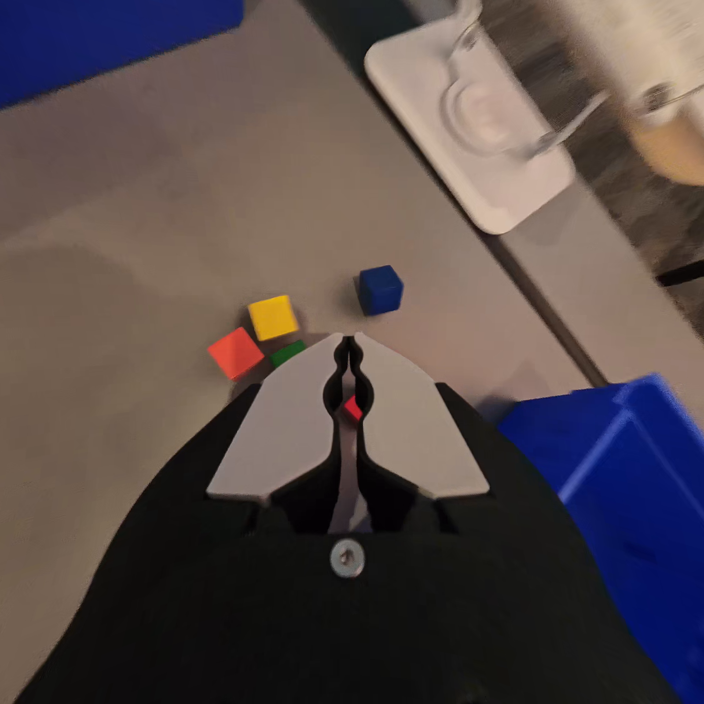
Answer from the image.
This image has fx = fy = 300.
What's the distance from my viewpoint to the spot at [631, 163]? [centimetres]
160.2 centimetres

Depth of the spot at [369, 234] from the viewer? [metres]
0.260 metres

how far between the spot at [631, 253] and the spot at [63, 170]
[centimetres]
55.0 centimetres

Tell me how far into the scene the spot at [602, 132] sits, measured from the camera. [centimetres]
157.9 centimetres

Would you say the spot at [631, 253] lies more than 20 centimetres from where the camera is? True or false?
true

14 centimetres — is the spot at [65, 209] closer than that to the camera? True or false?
false

